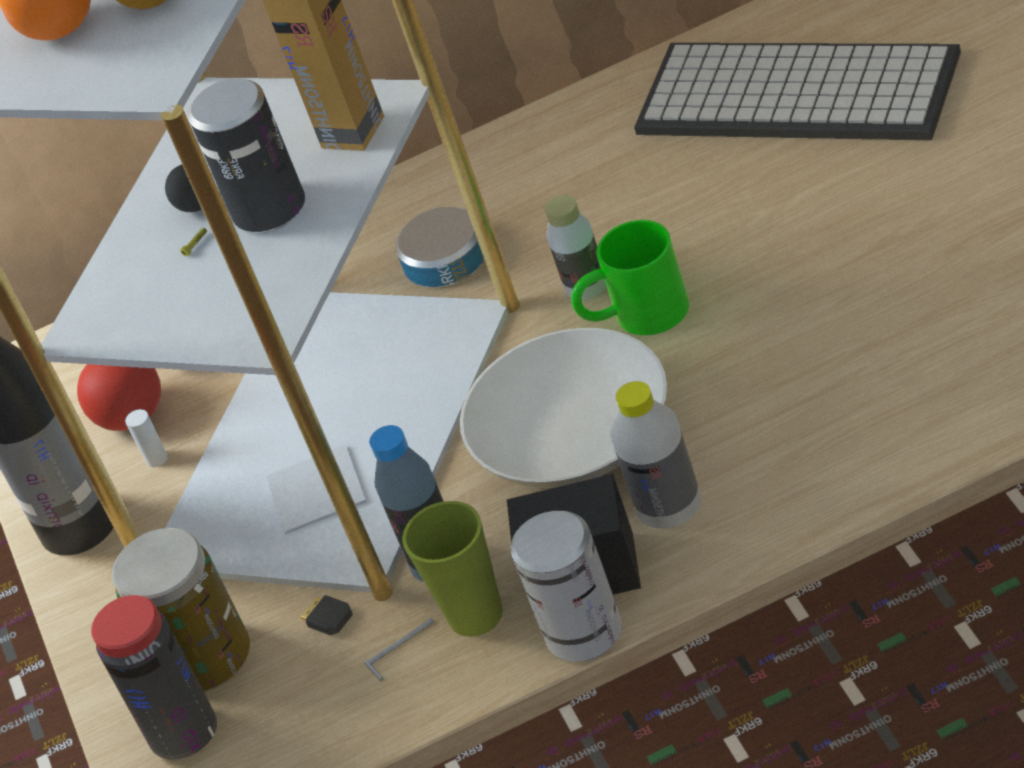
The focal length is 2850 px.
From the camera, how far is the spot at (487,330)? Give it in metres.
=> 2.67 meters
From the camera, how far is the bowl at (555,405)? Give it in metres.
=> 2.58 meters
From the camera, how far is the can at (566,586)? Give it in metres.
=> 2.29 meters
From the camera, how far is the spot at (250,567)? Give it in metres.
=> 2.53 meters
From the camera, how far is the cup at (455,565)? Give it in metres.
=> 2.34 meters
